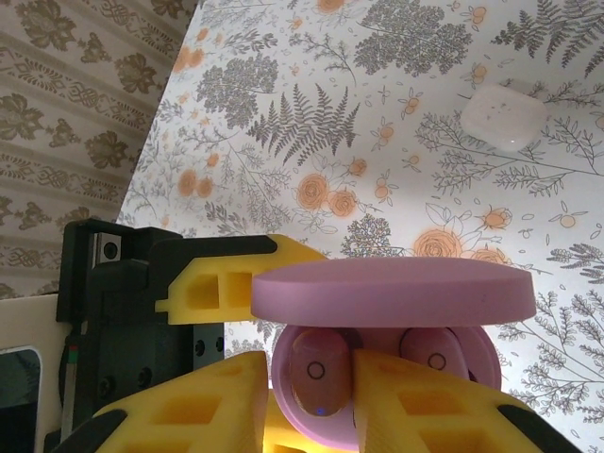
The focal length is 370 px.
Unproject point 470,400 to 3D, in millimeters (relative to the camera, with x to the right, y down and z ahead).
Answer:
(29, 31, 64)

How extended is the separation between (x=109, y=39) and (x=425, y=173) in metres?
0.551

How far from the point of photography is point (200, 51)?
56.7 cm

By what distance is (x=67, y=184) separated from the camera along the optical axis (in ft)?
2.001

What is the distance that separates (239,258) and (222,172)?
1.305ft

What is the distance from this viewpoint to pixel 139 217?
1.903 feet

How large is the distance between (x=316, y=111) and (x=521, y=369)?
31.6 centimetres

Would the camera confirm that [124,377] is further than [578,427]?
No

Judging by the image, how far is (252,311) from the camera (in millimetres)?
78

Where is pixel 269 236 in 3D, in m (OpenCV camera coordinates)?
(-0.011, 0.003, 0.112)

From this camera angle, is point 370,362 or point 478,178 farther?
point 478,178

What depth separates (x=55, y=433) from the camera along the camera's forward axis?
11.3cm

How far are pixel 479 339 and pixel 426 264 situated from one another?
31mm

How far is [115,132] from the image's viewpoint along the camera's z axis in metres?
0.640

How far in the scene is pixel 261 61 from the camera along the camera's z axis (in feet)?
1.593

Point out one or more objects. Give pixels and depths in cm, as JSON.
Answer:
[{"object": "white case", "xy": [505, 115], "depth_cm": 28.8}, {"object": "pink earbud", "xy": [314, 362], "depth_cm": 8.4}]

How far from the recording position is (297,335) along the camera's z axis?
0.098 meters

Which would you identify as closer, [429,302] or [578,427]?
[429,302]
